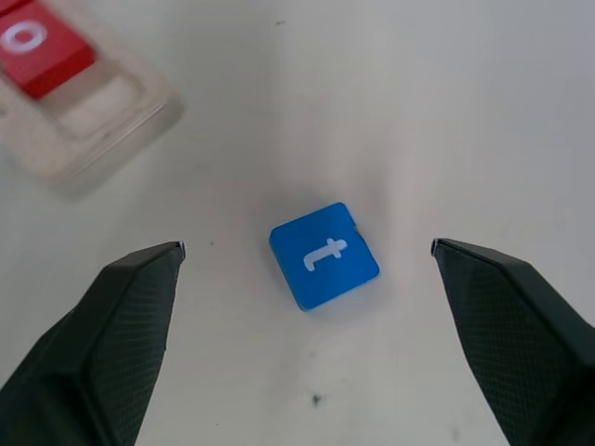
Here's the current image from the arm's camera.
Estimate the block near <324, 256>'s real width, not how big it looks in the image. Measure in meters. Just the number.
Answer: 0.035
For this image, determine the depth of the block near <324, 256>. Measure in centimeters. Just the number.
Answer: 14.3
